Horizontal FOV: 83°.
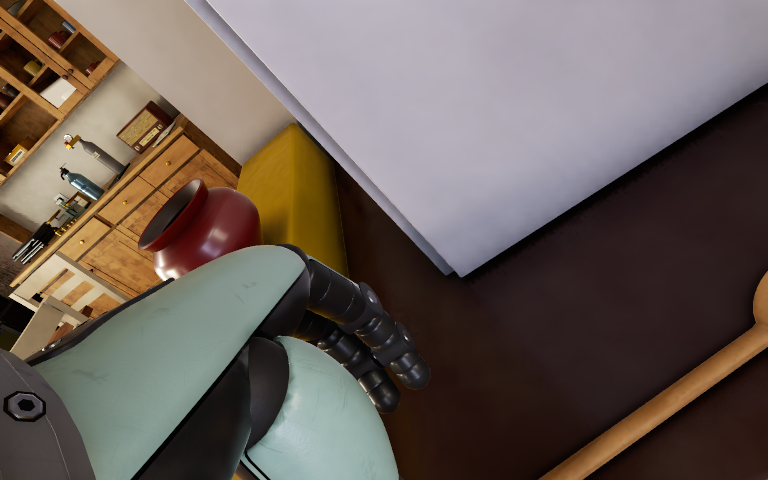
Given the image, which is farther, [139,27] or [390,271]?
[139,27]

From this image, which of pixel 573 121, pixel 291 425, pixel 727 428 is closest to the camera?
pixel 291 425

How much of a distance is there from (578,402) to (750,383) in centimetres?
8.7

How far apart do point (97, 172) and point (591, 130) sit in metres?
4.022

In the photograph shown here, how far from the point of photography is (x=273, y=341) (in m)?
0.098

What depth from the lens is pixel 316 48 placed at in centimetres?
25.7

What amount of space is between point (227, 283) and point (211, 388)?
0.030 m

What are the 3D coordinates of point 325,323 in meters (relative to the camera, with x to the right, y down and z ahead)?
(-0.024, 0.035, 0.180)

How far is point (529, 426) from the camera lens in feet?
0.919

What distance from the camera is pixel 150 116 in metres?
3.055

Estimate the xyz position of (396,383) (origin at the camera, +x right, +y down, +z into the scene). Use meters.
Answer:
(0.011, 0.122, 0.369)

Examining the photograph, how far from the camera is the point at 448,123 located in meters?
0.298

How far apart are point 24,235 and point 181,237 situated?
4.265 meters

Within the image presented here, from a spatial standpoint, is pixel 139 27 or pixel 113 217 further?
pixel 113 217

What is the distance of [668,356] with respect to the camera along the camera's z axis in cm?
25.6

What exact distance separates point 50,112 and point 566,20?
355.4 cm

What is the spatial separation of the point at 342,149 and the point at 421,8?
108 mm

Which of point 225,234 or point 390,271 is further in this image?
point 390,271

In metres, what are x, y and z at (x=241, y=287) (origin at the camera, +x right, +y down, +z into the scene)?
(-0.032, 0.011, 0.096)

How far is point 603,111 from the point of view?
0.311 m

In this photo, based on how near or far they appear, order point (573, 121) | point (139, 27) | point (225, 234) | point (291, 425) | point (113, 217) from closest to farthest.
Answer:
point (291, 425) → point (573, 121) → point (225, 234) → point (139, 27) → point (113, 217)

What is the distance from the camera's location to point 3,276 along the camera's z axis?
390.1 cm

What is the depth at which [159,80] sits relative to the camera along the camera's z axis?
0.655 meters
